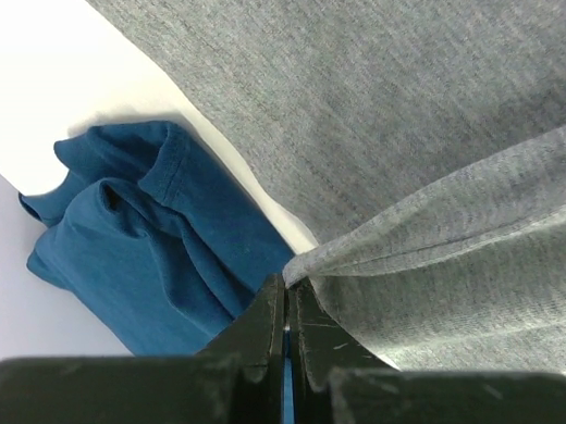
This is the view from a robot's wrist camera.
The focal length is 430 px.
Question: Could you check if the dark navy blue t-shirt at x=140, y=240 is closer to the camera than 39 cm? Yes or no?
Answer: Yes.

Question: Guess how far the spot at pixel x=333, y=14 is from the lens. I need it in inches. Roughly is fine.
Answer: 4

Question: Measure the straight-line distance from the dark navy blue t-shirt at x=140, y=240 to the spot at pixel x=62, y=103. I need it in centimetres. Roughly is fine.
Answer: 7

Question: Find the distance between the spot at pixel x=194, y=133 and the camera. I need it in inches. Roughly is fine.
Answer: 6

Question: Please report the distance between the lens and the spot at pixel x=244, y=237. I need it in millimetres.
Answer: 170

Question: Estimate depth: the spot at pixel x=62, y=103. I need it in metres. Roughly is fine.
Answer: 0.19

